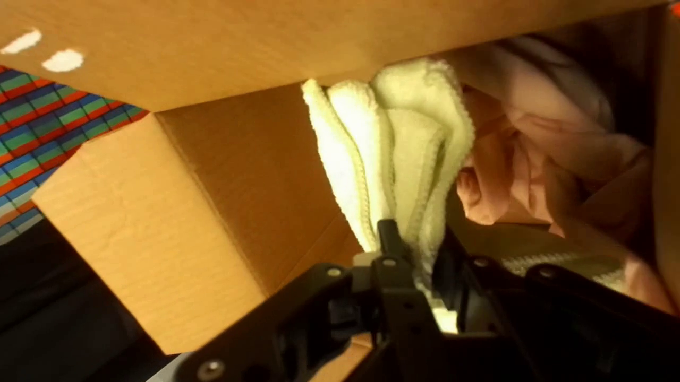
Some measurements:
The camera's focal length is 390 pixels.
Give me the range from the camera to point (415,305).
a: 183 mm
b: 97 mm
b
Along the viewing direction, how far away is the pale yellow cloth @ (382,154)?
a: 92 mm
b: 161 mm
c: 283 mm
b
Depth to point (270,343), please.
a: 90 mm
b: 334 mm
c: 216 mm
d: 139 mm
a
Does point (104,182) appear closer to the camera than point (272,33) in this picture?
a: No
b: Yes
a
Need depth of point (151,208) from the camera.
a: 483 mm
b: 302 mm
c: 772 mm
b
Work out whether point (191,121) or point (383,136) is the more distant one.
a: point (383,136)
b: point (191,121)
b
